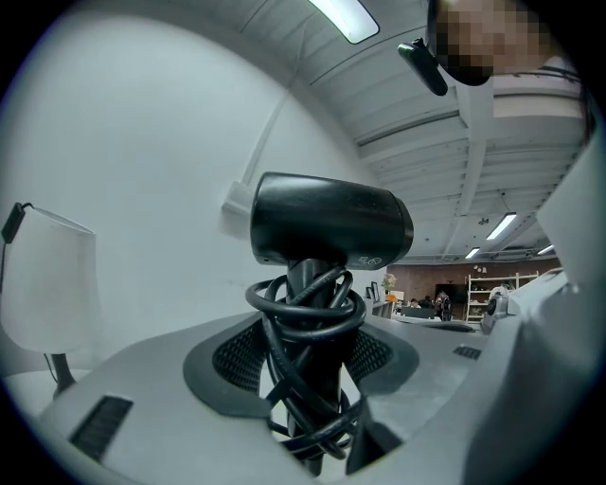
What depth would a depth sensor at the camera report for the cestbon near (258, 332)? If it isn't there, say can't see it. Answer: can't see it
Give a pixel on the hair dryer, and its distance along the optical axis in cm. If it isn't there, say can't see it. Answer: (331, 223), 9.7cm
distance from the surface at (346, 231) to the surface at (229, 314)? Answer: 45.8cm
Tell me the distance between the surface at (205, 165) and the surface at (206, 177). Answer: 4.2cm
